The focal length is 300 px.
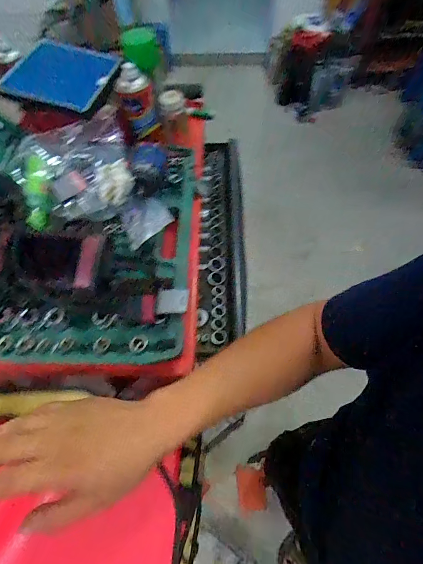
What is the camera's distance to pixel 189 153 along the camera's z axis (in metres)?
0.634

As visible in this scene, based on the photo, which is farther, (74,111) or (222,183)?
(222,183)

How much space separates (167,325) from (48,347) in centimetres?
17.8

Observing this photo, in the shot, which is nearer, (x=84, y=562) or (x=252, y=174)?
(x=84, y=562)

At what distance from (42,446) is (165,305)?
23.5 centimetres

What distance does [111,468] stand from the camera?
0.254m

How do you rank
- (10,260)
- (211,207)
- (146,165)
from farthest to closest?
(211,207)
(146,165)
(10,260)

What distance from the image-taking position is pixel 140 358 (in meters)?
0.440

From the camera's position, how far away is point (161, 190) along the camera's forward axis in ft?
1.951

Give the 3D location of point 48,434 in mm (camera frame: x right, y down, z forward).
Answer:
(-141, 132, 261)

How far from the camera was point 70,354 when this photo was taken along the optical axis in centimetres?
44.0

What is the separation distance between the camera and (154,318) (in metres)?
0.458

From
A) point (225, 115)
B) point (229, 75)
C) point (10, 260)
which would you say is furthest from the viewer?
point (225, 115)

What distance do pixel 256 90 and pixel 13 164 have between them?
68.7 cm

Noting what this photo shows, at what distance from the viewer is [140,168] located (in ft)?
1.762

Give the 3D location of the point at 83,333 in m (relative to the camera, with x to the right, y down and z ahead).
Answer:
(-0.194, 0.077, 0.456)

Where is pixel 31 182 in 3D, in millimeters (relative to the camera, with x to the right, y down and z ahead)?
(-323, -178, 538)

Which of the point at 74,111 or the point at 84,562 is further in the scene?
the point at 74,111

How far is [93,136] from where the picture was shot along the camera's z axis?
581 mm

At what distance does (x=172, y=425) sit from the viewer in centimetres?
28.5

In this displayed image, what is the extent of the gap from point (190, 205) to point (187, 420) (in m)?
0.448

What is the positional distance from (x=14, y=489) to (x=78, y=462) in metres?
0.047

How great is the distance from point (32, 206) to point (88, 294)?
7.76 inches
